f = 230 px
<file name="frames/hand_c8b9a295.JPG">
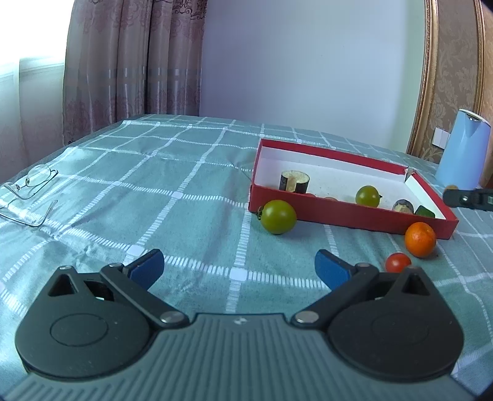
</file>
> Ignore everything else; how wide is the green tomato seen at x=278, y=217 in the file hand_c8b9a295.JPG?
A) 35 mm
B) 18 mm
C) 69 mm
A
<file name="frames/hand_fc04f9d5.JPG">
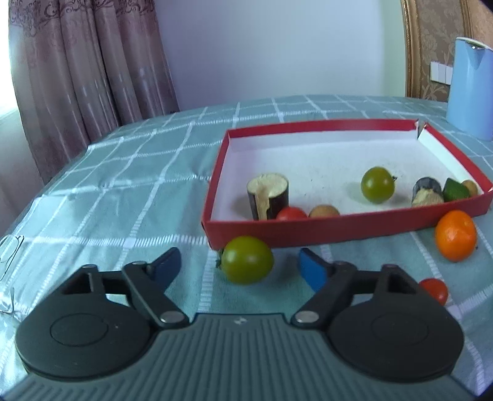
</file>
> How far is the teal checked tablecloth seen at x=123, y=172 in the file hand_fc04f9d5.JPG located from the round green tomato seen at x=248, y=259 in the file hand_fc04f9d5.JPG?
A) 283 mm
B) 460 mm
A
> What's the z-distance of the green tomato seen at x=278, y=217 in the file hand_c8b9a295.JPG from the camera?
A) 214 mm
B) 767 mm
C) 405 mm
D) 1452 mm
A
